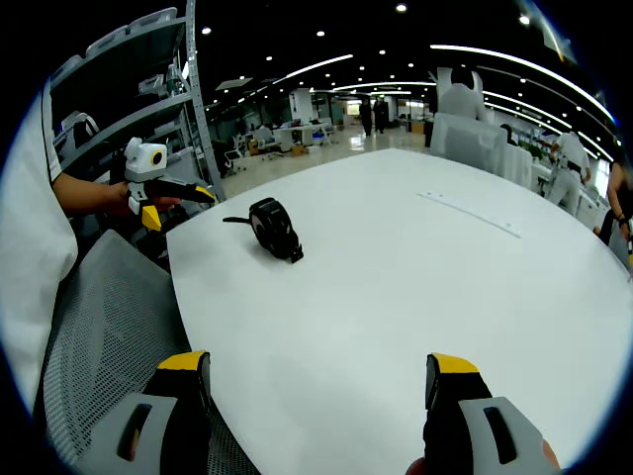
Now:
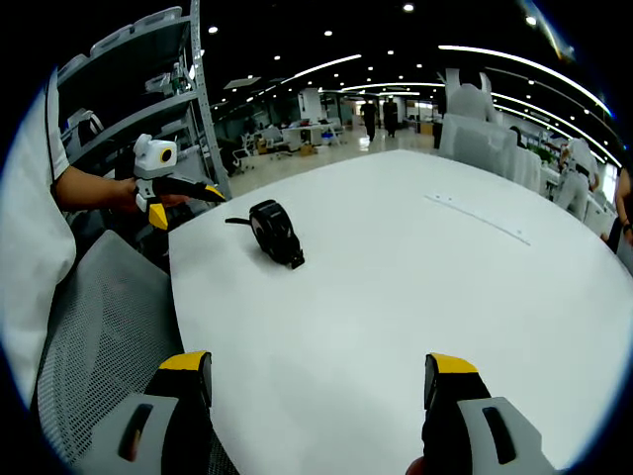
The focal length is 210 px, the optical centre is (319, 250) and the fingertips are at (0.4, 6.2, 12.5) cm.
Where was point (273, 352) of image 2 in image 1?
[272, 352]
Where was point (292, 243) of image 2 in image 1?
[291, 239]
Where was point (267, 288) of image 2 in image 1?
[266, 286]
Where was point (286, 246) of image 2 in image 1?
[285, 242]
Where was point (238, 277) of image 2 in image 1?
[237, 275]
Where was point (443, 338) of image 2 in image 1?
[441, 337]
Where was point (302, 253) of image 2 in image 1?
[301, 248]
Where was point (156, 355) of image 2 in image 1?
[160, 353]
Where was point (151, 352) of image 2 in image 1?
[154, 350]
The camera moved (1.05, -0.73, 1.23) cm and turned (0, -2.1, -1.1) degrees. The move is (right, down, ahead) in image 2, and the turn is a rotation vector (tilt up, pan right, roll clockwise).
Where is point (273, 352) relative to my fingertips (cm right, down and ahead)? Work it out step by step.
In image 1: (272, 352)
Lens distortion: too large to triangulate
Depth ≈ 19.5 cm
Right of the camera ≈ -4.7 cm
Down from the camera ≈ 10.5 cm
From the fingertips = (right, down, depth) − fingertips = (-4.7, 10.5, 19.5) − (0.4, 6.2, 12.5) = (-5.1, 4.3, 7.0) cm
Between the fingers? no
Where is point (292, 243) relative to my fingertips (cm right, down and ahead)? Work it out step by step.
In image 1: (291, 239)
Lens distortion: small
With the camera's turn undone = (291, 239) rotated by (0, 2.1, 1.1) degrees = (299, 239)
Parallax in x = 299 − 292 = 7 px, too small to triangulate
Depth ≈ 31.8 cm
Right of the camera = (x − centre x) × depth / focal length = (292 − 319) × 31.8 / 210 = -4.1 cm
Down from the camera = (y − centre y) × depth / focal length = (243 − 250) × 31.8 / 210 = -1.1 cm
From the fingertips = (right, down, depth) − fingertips = (-4.1, -1.1, 31.8) − (0.4, 6.2, 12.5) = (-4.5, -7.3, 19.3) cm
Between the fingers? no
